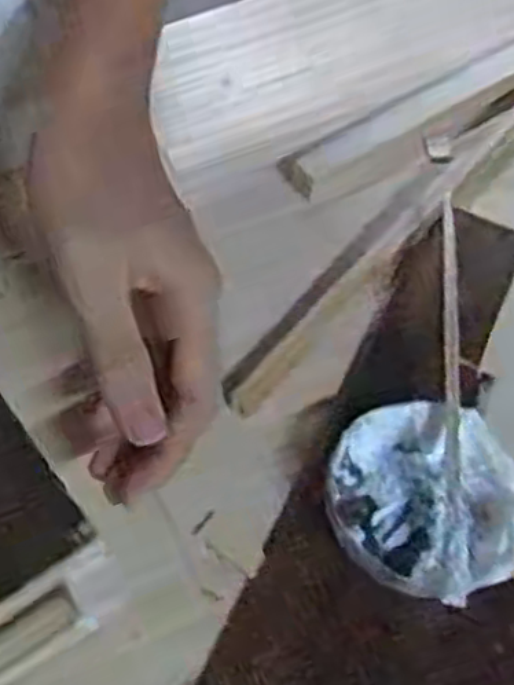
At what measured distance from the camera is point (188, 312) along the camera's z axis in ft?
1.09

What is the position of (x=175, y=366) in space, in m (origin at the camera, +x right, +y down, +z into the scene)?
(-0.031, 0.009, 0.330)

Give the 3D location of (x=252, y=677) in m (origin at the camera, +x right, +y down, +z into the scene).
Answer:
(-0.002, 0.141, 0.363)

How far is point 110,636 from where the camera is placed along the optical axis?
365 mm

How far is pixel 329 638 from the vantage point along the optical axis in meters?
0.37

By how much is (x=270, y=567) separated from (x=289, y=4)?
1.647ft

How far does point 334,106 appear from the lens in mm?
726

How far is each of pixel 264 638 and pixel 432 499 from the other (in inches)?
3.78

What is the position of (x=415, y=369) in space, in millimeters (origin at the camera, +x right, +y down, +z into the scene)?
(76, 14, 443)

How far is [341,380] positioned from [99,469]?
138mm

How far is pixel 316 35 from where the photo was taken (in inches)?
28.49

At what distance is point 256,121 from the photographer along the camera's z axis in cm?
75.7

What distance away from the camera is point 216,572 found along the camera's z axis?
38.7 centimetres

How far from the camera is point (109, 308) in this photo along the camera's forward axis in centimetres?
30.9

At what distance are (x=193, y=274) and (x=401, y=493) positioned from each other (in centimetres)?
14.2

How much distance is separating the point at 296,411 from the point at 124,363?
5.60 inches

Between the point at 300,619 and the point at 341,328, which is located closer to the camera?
the point at 300,619

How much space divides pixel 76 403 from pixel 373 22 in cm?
41.0

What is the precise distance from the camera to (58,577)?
11.65 inches
